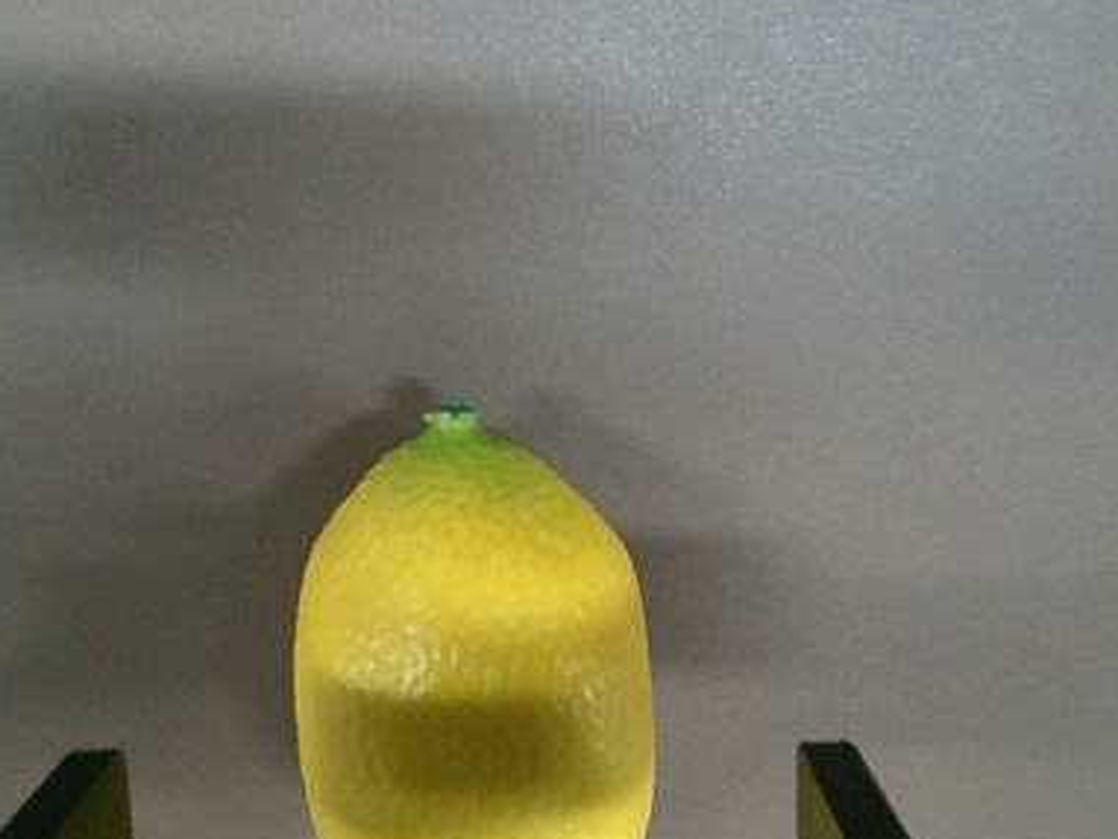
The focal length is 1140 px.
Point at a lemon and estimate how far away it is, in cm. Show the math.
Position in the image: (470, 667)
Endpoints: (294, 689), (648, 660)
Size in the image = √((648 - 294)² + (689 - 660)²) = 355 px
True size ≈ 5.6 cm
Depth = focal length · true size / size in the image = 1140 · 5.6 / 355 = 18.0 cm
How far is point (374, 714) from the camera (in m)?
0.168
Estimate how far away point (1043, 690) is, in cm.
23.2
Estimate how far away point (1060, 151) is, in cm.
20.8
